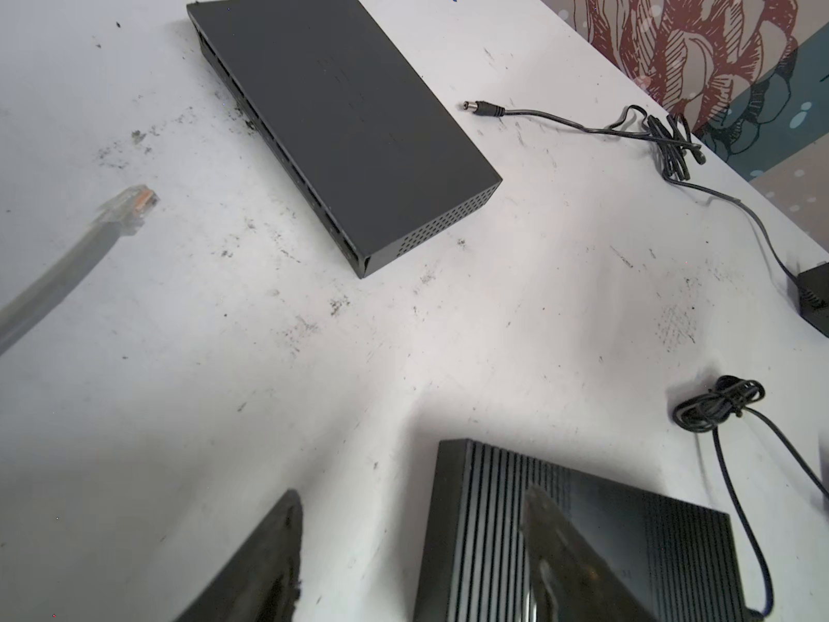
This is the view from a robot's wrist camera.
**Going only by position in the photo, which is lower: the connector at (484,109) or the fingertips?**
The fingertips.

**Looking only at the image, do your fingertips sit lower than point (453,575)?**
No.

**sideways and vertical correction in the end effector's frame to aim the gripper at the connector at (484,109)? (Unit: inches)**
2.2 in right, 3.6 in up.

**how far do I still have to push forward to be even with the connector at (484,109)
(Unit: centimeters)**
Approx. 22.7 cm.

